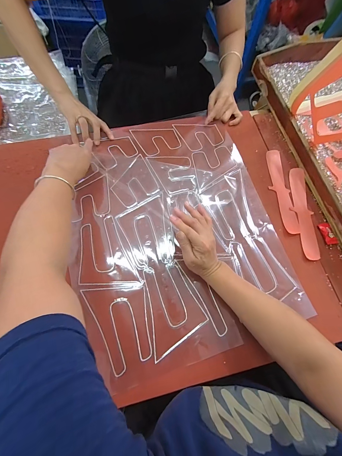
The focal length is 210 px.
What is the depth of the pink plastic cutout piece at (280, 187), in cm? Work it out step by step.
Edges: (268, 151), (292, 234)
Actual size ≈ 21.1 cm
Size in the image = √((292 - 268)² + (234 - 151)²) = 86 px
Distance from the camera = focal length · actual size / size in the image = 210 · 21.1 / 86 = 51.5 cm
